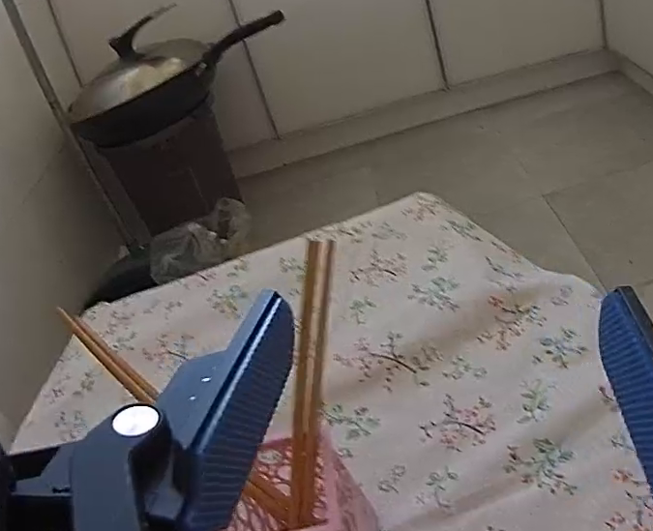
By my estimate, point <76, 32> is 1169 mm from the camera.
Measured from the camera, the farther of point <254, 421> and point <382, 243> is point <382, 243>.
Looking at point <643, 278> and point <332, 87>, what sits nearer the lens is point <643, 278>.
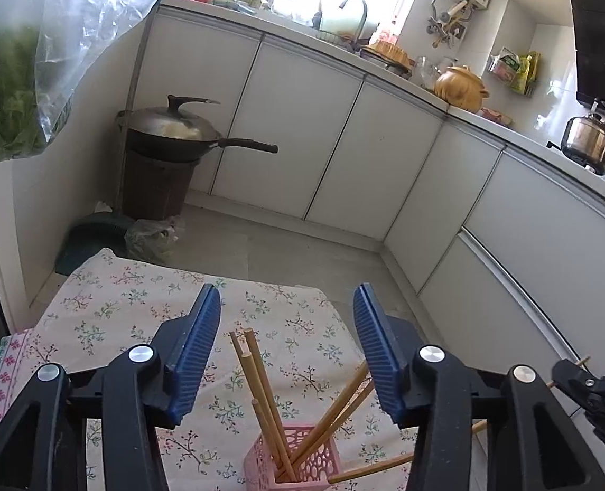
By my estimate, point <456, 300> is 1004 mm from the camera.
Measured from the camera, the farther of point <401, 189> and point <194, 337> is point <401, 189>.
Looking at point <365, 182> and point <180, 481>, what sits nearer the lens is point <180, 481>.
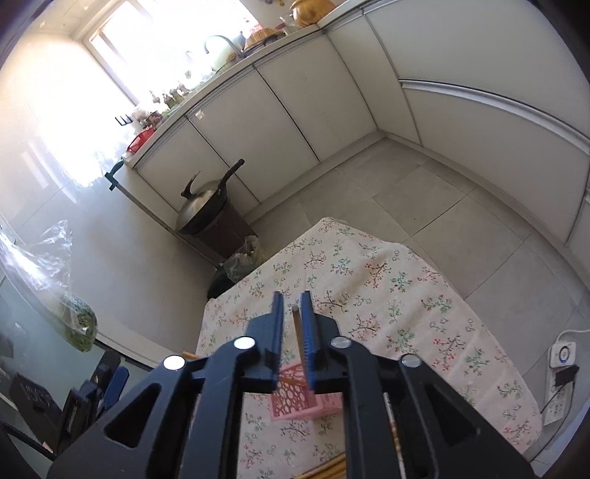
By my estimate, point <185, 307> is 855 mm from the camera.
Measured from the camera, the farther of point <428, 286> and point <125, 379> is point <428, 286>.
Looking at point <363, 355> and point <129, 233>, what sits nearer the lens is point <363, 355>.
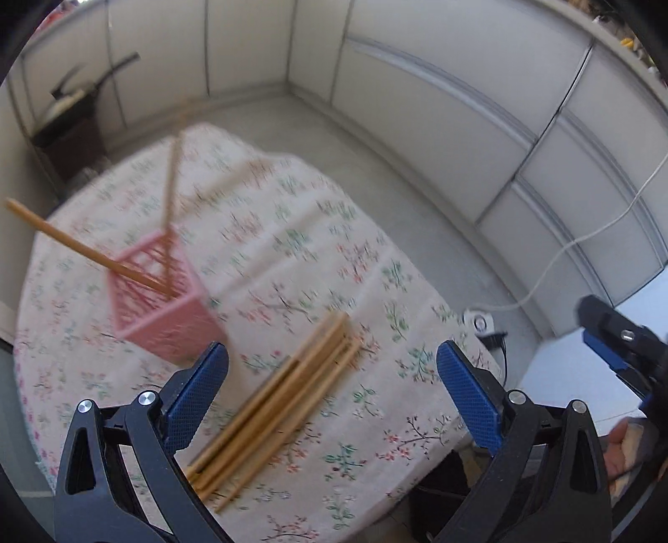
By my estimate, point <200, 308> is 173 mm from the camera.
Measured from the camera, the farther of point <246, 194> and point <197, 235> is point <246, 194>.
Looking at point <322, 176> and point <305, 452>, what sits nearer the lens is point <305, 452>.
